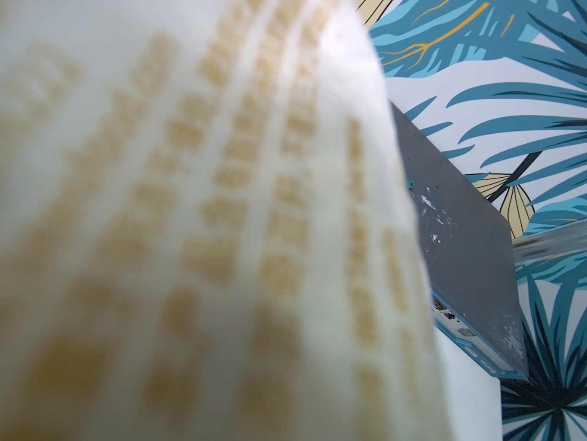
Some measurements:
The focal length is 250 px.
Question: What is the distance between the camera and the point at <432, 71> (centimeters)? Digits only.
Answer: 43.7

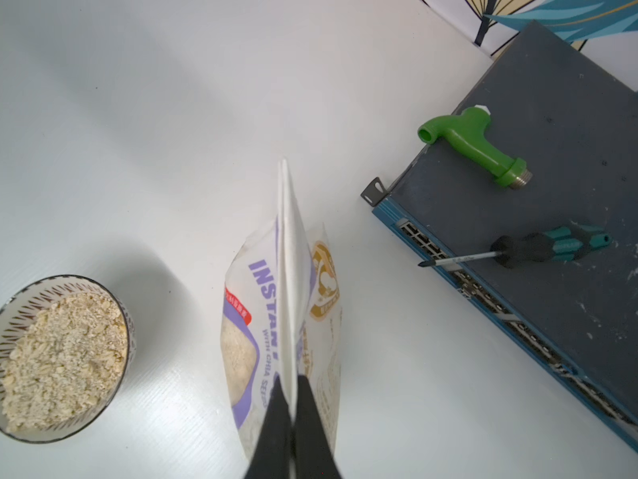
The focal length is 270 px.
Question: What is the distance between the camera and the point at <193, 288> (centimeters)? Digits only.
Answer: 26.8

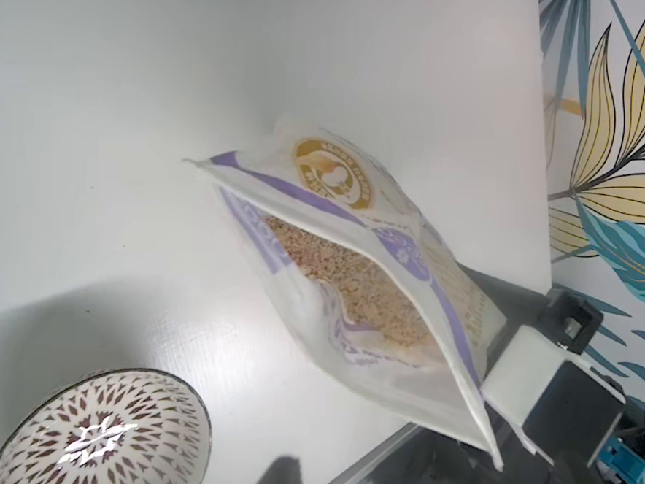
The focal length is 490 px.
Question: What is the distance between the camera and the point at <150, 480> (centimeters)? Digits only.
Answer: 37.2

